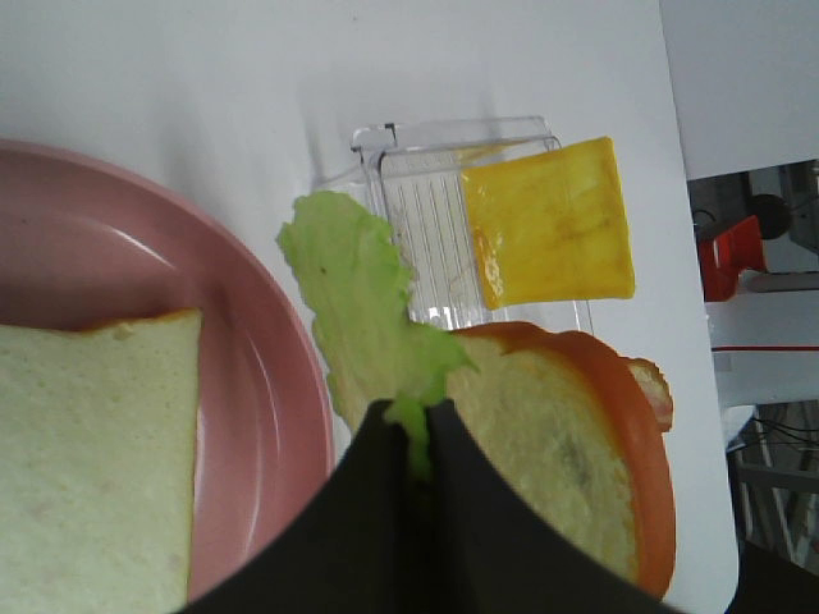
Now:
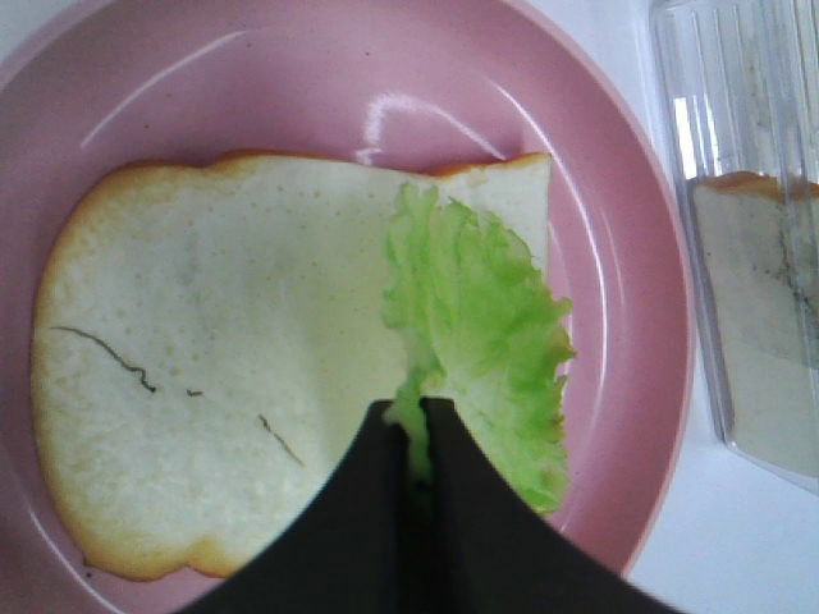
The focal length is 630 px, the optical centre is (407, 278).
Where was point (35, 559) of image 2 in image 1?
out of view
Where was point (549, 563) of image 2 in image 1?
on the gripper
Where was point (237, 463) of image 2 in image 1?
out of view
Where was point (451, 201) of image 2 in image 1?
[93, 353]
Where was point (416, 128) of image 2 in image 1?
[73, 284]
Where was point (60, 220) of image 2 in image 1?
out of view
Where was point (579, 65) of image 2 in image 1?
[223, 238]
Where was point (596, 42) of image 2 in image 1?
[263, 212]
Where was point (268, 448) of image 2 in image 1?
out of view
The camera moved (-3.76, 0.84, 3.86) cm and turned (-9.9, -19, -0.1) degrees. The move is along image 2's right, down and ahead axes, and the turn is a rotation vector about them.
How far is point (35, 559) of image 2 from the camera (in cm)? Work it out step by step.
Match in image 1: out of view, so can't triangulate
Depth: about 14.5 cm
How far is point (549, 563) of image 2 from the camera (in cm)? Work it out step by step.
Match in image 1: it moves with the camera, so can't triangulate
Depth: about 6.8 cm
